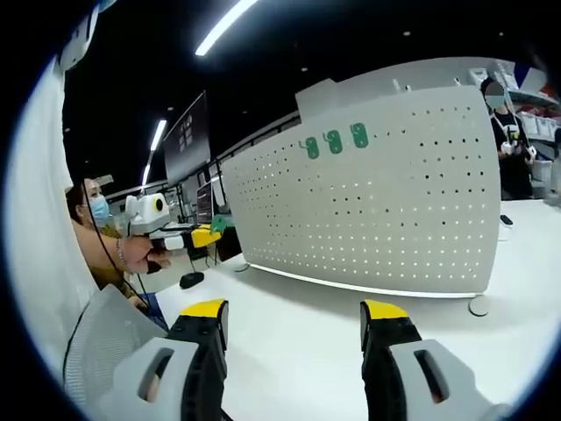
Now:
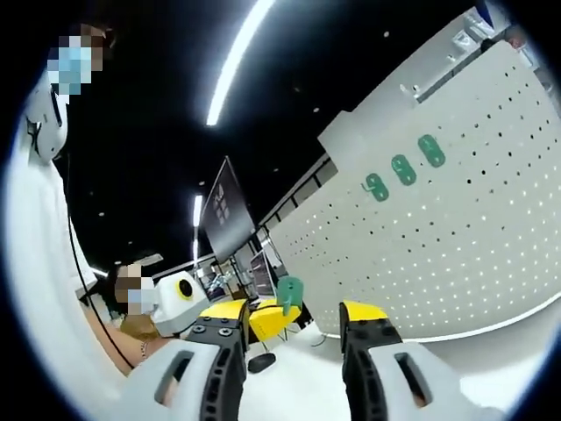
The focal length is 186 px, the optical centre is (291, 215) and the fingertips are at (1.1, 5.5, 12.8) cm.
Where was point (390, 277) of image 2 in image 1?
[317, 230]
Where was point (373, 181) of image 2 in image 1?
[311, 142]
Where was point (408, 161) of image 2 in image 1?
[340, 136]
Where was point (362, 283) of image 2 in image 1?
[294, 230]
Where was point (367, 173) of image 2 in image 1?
[308, 135]
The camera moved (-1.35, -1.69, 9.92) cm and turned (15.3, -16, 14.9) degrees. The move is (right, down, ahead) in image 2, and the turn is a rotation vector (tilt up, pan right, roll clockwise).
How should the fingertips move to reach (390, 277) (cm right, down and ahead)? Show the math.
Same point in image 1: (317, 230)
Lens distortion: too large to triangulate
Depth by eye ≈ 27.6 cm
Right of the camera ≈ 17.2 cm
Down from the camera ≈ 10.7 cm
From the fingertips = (right, down, depth) - fingertips = (17.2, 10.7, 27.6) - (1.1, 5.5, 12.8) = (16.1, 5.2, 14.8) cm
Between the fingers? no
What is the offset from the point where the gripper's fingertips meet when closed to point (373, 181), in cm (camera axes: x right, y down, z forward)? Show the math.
Same point in image 1: (311, 142)
Lens distortion: too large to triangulate
Depth by eye ≈ 26.0 cm
Right of the camera ≈ 12.6 cm
Down from the camera ≈ -5.3 cm
From the fingertips = (right, down, depth) - fingertips = (12.6, -5.3, 26.0) - (1.1, 5.5, 12.8) = (11.5, -10.8, 13.2) cm
Between the fingers? no
